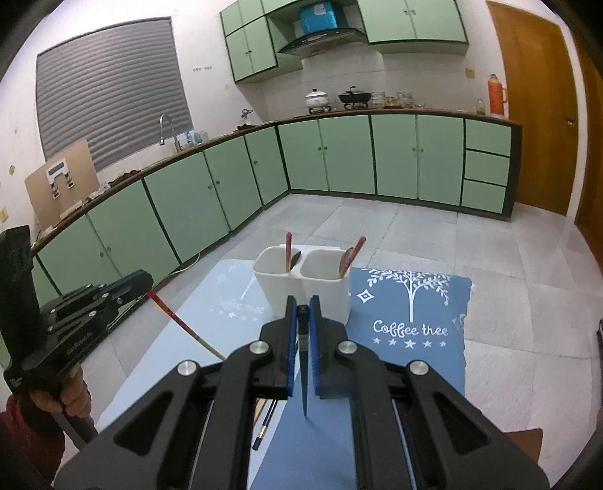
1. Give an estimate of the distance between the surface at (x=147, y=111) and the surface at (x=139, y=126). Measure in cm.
16.2
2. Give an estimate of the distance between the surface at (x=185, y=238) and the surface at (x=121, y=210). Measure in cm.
54.0
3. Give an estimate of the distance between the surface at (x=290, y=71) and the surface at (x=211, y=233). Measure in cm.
199.7
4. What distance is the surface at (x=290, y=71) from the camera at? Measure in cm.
207.0
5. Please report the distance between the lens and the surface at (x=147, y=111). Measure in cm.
142.7
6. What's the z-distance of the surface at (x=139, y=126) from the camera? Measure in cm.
141.4
